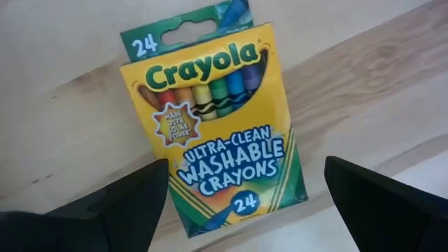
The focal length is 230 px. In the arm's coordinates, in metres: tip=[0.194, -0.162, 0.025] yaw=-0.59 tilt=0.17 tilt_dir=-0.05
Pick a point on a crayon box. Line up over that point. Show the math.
Crayon box: at (218, 126)
Where the gripper would land: (244, 163)
Gap right in the image: about -0.013 m
Gap up in the image: about 0.020 m
Image right, in the arm's axes = (cos(yaw), sin(yaw)) = (cos(-0.59), sin(-0.59)) = (0.831, -0.556)
Image up, in the arm's axes = (-sin(yaw), cos(yaw)) = (0.556, 0.831)
Move = gap right * image right + gap up * image up = -0.013 * (0.831, -0.556) + 0.020 * (0.556, 0.831) = (0.000, 0.024) m
Goal = tip + move = (0.194, -0.162) + (0.000, 0.024) = (0.194, -0.138) m
Length of the move = sqrt(0.000^2 + 0.024^2) = 0.024 m
Lined up already (within 0.02 m)? 0.024 >= 0.02, so no
